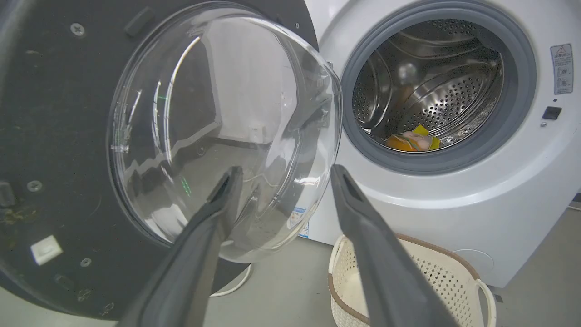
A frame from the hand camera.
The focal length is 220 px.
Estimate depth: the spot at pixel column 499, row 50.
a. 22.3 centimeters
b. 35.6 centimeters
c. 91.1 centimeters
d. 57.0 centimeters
b
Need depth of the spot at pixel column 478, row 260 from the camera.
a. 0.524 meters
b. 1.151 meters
a
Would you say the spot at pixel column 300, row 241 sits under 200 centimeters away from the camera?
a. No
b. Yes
b
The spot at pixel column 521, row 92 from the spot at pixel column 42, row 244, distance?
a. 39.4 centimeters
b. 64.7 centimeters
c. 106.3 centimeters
b
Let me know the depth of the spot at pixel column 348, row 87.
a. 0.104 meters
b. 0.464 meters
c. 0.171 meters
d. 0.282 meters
b
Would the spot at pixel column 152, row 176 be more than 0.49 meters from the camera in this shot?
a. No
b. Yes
a
